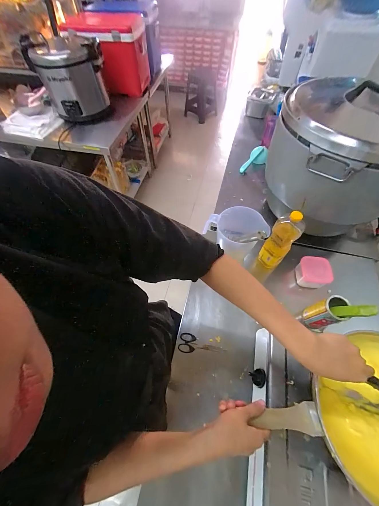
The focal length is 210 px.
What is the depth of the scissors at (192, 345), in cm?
67.4
